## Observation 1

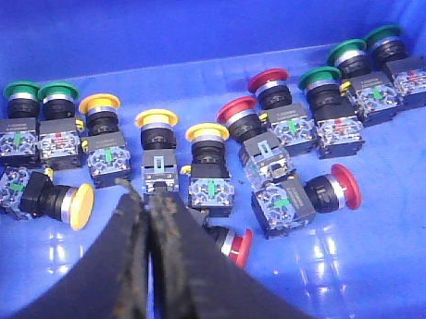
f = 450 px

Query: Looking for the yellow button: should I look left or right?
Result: left
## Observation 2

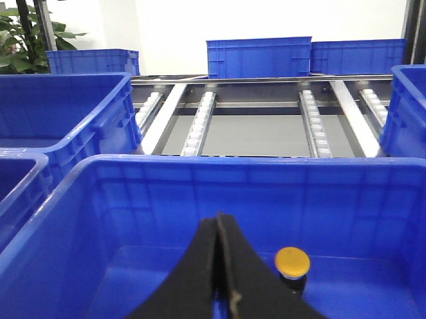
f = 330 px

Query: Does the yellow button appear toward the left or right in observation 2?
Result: right
